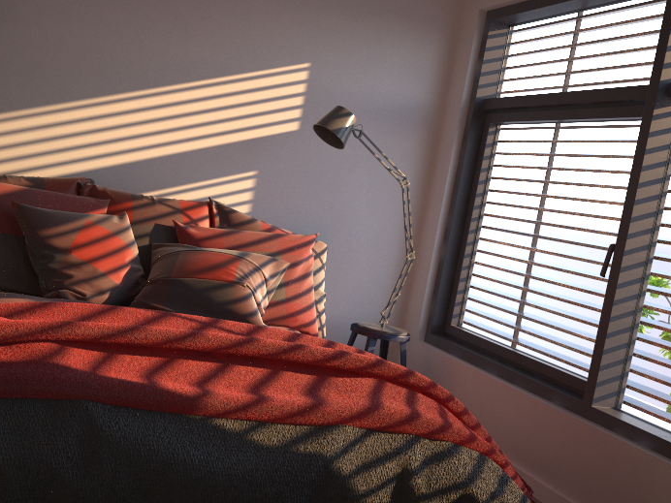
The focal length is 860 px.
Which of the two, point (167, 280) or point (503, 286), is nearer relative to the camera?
point (167, 280)

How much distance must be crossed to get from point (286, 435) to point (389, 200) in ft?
8.80

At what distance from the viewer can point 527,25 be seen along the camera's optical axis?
15.7 feet

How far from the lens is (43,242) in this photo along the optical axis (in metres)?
3.63

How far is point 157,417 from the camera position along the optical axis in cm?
245

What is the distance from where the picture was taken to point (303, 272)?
422 cm

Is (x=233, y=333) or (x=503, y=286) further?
(x=503, y=286)

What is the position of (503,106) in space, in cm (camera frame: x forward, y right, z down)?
(476, 92, -80)

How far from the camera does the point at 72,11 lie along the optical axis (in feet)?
14.2

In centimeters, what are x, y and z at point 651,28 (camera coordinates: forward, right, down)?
(385, 139, -98)

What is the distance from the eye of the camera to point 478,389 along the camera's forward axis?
437cm

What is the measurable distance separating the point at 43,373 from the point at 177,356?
486 mm

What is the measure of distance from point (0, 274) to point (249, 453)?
1.69 metres

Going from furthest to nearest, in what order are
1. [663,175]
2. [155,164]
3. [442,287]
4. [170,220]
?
[442,287]
[155,164]
[170,220]
[663,175]

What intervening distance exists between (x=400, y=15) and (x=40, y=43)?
78.8 inches

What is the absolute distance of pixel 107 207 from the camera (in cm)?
415

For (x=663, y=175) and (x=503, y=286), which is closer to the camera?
(x=663, y=175)

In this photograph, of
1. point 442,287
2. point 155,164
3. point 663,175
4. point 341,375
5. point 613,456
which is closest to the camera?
point 341,375

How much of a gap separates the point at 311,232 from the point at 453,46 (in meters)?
1.39

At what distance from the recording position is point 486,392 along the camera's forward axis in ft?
14.1

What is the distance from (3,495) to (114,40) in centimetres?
283

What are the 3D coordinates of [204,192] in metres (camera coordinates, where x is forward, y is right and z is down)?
(4.68, -0.72, -0.32)

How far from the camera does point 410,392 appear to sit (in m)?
3.00
